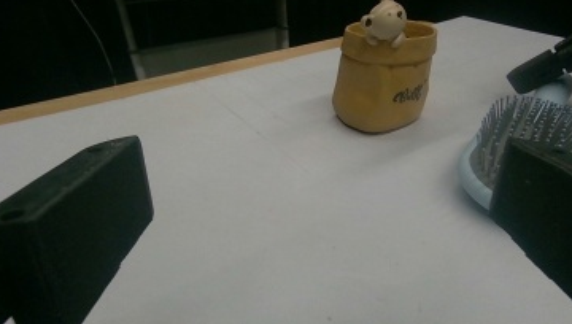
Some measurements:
(1) Quick one: depth of the hairbrush at [521, 126]?
A. 13.7 cm
B. 20.1 cm
Solution: B.
(2) Camera distance of point [345, 91]?
A. 52.2 cm
B. 28.7 cm
Solution: B.
(3) how far apart point [261, 221] and the hairbrush at [521, 126]
A. 16.9 cm
B. 34.9 cm
Solution: A.
(4) Now find how far point [240, 200] is from point [474, 215].
A. 25.0 cm
B. 14.8 cm
Solution: B.
(5) Estimate how far point [218, 207] lies from point [213, 173] in the physical scene.
A. 7.9 cm
B. 3.8 cm
C. 16.4 cm
D. 1.8 cm
Solution: B.
(6) What's the depth to point [213, 173]?
A. 94.5 cm
B. 13.2 cm
C. 25.4 cm
D. 49.0 cm
Solution: C.
(7) Estimate the distance between the camera and point [240, 200].
A. 22.8 cm
B. 10.9 cm
C. 47.8 cm
Solution: A.
